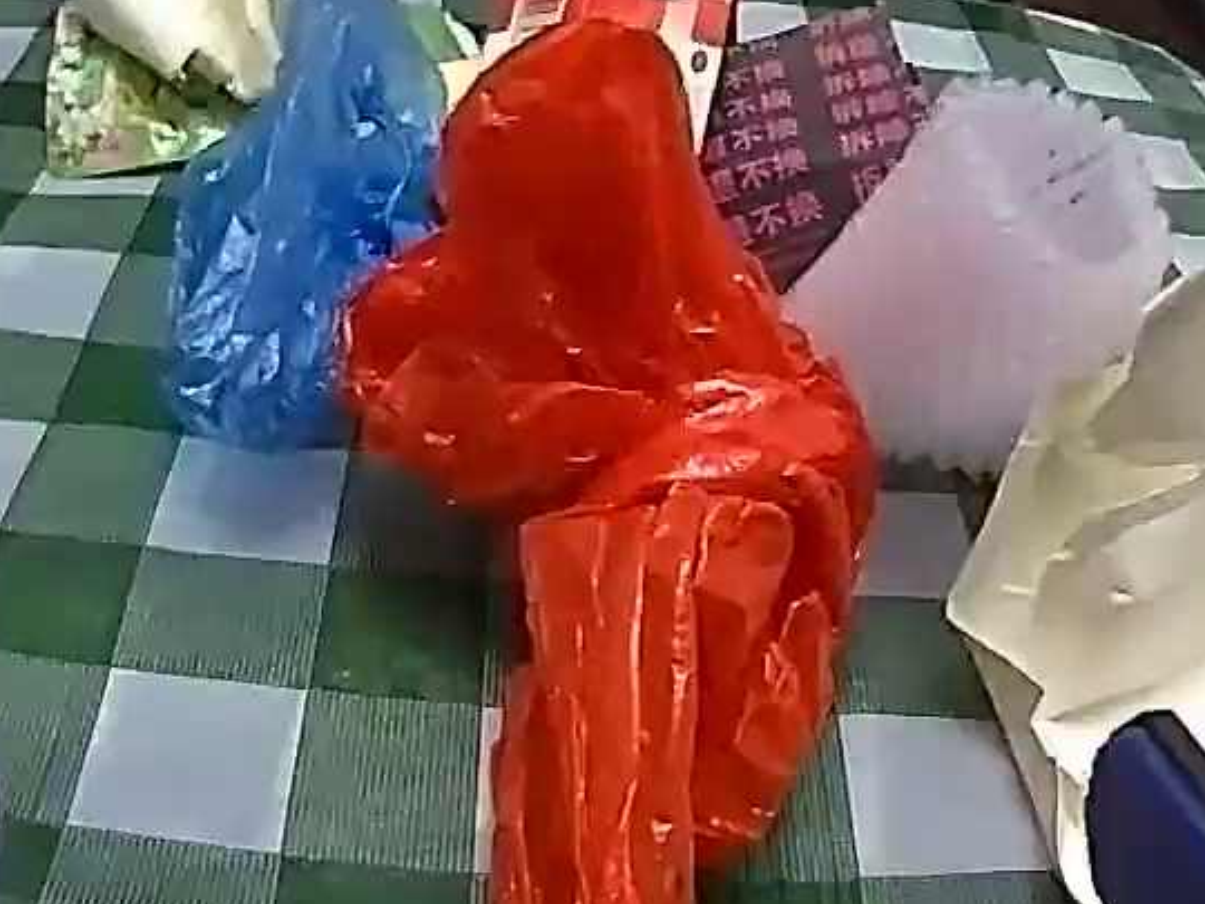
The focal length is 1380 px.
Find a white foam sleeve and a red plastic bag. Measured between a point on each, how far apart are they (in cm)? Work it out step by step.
White foam sleeve: pixel (987, 244), depth ≈ 20.2 cm
Red plastic bag: pixel (634, 492), depth ≈ 18.8 cm
Offset across the image ≈ 6.6 cm
Depth offset = 20.2 − 18.8 = 1.4 cm
Total distance = √(offset across the image² + depth offset²) = √(6.6² + 1.4²) = 6.7 cm
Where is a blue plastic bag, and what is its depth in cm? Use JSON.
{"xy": [304, 195], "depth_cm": 23.8}
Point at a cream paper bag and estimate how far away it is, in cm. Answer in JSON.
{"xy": [1199, 539], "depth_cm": 20.6}
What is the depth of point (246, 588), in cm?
22.6
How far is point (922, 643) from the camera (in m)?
0.229
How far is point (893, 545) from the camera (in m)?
0.248
